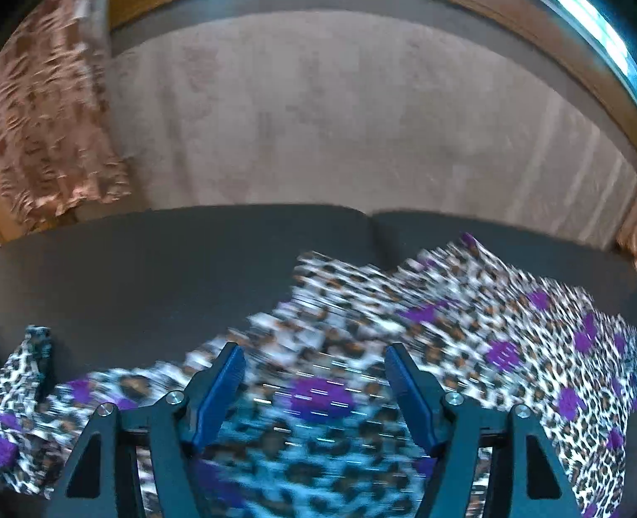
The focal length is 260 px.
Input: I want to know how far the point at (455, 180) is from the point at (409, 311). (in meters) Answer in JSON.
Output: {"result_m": 0.36}
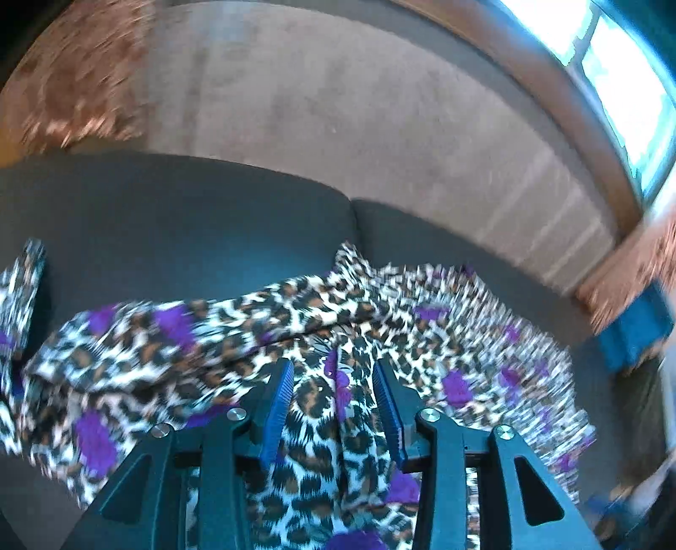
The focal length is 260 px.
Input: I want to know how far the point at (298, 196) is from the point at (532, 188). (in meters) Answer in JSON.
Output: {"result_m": 0.51}
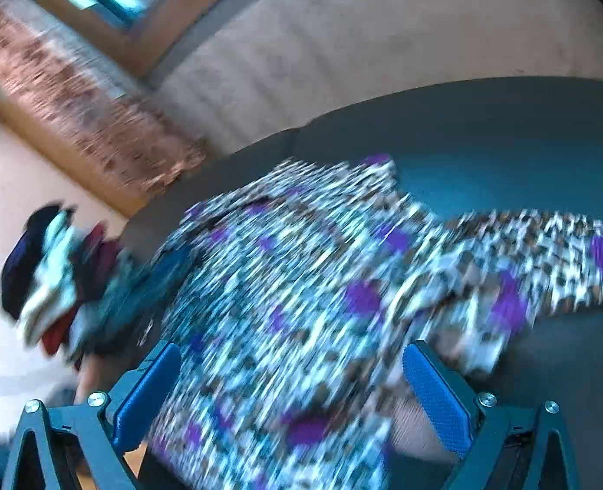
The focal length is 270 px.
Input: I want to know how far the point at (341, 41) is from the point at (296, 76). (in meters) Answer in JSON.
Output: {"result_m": 0.13}
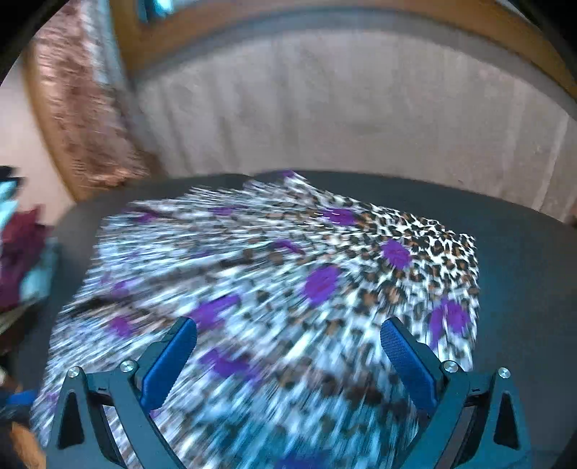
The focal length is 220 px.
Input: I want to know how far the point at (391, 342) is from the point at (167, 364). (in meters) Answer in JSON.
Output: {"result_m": 0.10}
